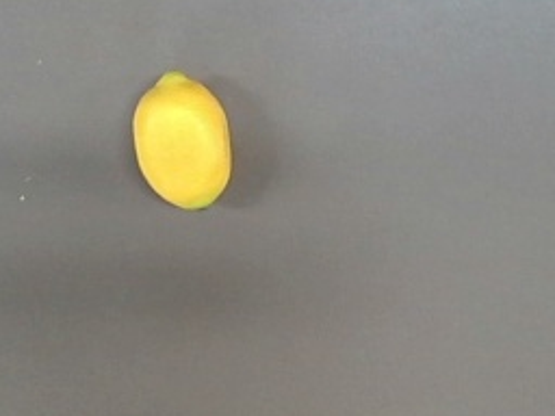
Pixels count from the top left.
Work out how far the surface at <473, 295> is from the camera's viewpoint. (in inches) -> 23.6
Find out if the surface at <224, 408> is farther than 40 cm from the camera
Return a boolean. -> True
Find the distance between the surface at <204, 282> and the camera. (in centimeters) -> 61.2
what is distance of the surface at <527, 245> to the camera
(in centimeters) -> 58.8
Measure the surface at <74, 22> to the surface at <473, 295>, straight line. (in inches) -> 13.4
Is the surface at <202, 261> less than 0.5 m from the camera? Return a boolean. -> False
